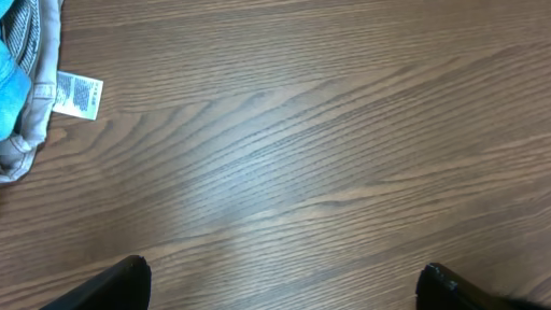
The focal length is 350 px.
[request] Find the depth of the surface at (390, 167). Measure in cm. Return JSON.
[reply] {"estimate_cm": 38.4}
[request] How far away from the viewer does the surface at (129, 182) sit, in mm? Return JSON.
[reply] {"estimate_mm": 322}
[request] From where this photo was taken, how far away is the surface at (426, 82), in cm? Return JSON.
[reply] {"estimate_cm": 40.9}
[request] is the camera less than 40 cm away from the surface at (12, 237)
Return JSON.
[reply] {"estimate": true}
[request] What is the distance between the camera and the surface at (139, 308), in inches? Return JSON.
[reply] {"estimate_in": 3.6}
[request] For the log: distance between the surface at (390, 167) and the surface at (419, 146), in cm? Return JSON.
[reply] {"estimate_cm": 4.6}
